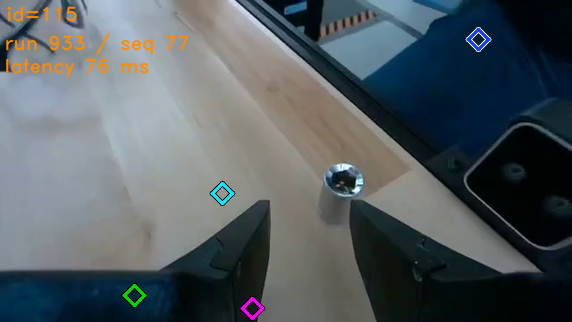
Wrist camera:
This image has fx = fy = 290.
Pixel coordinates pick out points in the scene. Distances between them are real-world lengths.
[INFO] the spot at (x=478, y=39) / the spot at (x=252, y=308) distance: 573 mm
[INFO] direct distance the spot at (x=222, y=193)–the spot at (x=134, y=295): 111 mm
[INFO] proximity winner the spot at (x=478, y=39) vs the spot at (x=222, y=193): the spot at (x=222, y=193)
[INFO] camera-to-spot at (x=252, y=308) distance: 77 mm
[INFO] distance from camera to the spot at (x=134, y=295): 36 mm
